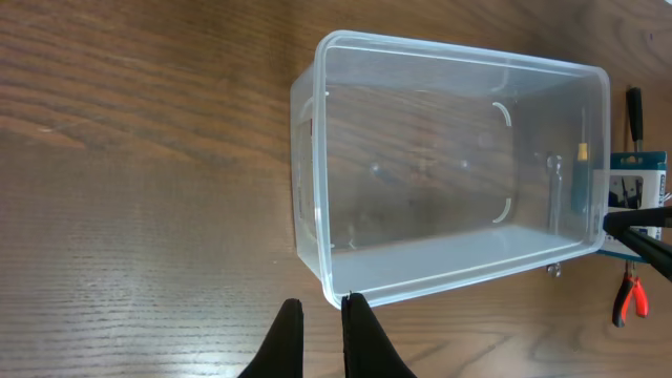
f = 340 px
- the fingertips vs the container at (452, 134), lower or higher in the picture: lower
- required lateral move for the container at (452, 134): right
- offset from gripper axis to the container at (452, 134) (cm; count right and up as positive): 13, -4
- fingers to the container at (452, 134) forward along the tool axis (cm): 30
